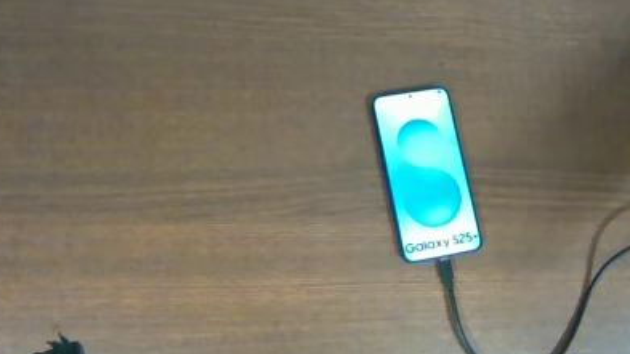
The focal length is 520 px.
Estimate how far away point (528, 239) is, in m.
0.493
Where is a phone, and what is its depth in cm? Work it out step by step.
Location: (419, 140)
Edge pixels: (409, 91), (444, 257)
Size in the image = sqrt((444 - 409)^2 + (257 - 91)^2) = 170 px
Real size: about 16.0 cm
Distance = focal length * real size / size in the image = 520 * 16.0 / 170 = 48.9 cm
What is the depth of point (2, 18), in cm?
46.9
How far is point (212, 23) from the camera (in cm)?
49.3
